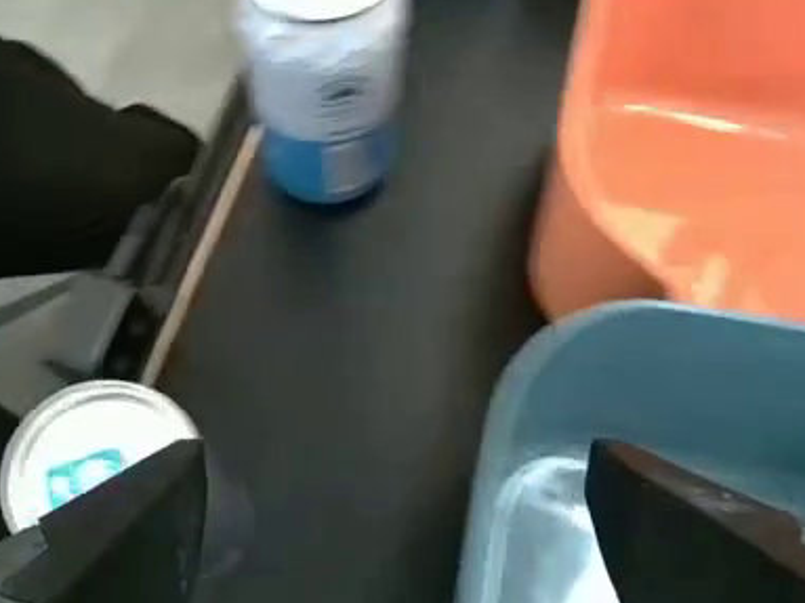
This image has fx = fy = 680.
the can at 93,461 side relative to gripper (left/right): left
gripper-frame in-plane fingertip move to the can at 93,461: 2.9 in to the left, 1.3 in down
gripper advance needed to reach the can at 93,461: 2.4 in
